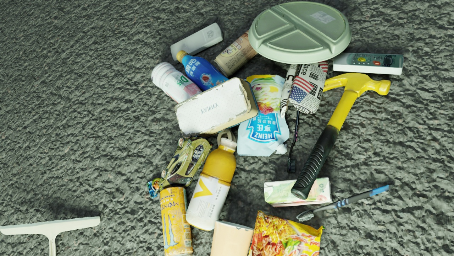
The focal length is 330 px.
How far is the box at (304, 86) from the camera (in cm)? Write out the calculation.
Edges: (327, 61), (281, 116)
Real size ~ 15.1 cm
Size in the image = sqrt((327 - 281)**2 + (116 - 61)**2) = 72 px
Distance = focal length * real size / size in the image = 330 * 15.1 / 72 = 69.2 cm
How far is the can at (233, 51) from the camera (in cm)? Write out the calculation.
Edges: (213, 61), (248, 32)
Real size ~ 11.1 cm
Size in the image = sqrt((248 - 213)**2 + (61 - 32)**2) = 45 px
Distance = focal length * real size / size in the image = 330 * 11.1 / 45 = 81.4 cm
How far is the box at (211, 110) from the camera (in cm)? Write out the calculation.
Edges: (179, 127), (253, 92)
Real size ~ 17.4 cm
Size in the image = sqrt((253 - 179)**2 + (127 - 92)**2) = 82 px
Distance = focal length * real size / size in the image = 330 * 17.4 / 82 = 70.0 cm
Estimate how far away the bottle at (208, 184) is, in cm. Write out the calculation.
Edges: (230, 138), (197, 228)
Real size ~ 19.9 cm
Size in the image = sqrt((230 - 197)**2 + (228 - 138)**2) = 96 px
Distance = focal length * real size / size in the image = 330 * 19.9 / 96 = 68.4 cm
